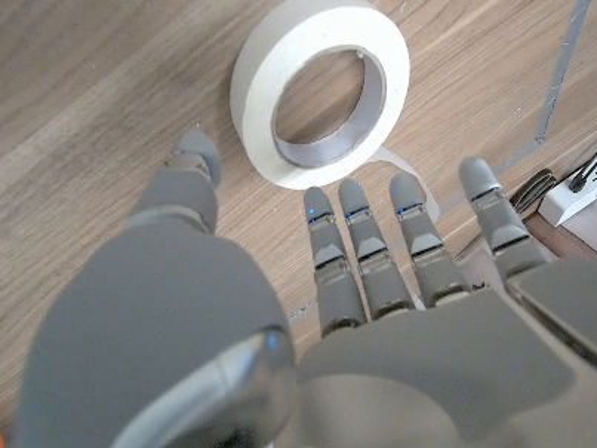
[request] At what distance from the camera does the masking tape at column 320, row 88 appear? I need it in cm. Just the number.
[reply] 22.1
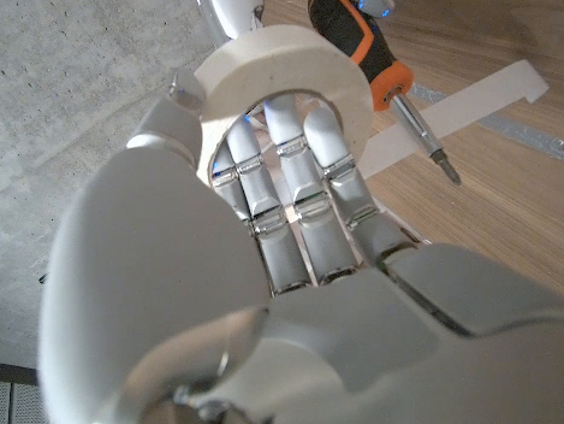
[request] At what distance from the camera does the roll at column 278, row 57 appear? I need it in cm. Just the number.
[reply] 11.3
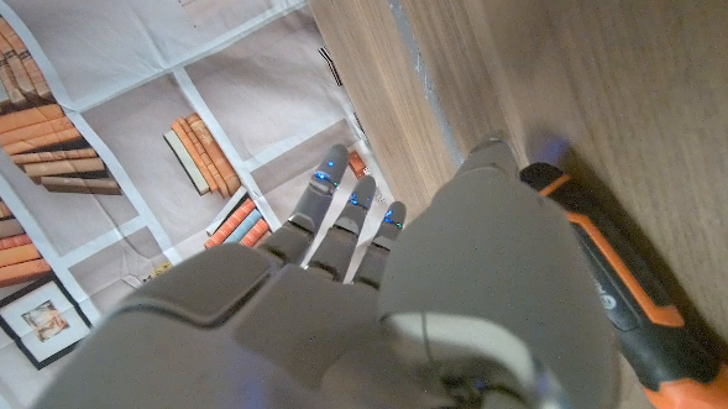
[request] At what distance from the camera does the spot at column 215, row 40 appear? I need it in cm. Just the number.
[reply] 46.8
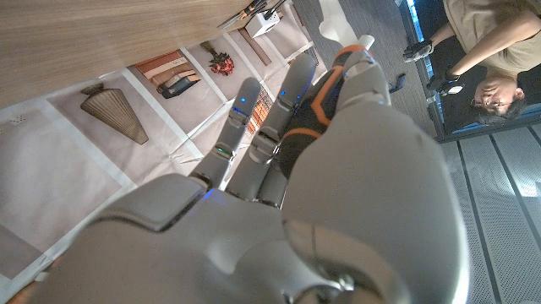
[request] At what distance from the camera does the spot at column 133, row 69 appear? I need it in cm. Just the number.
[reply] 43.5
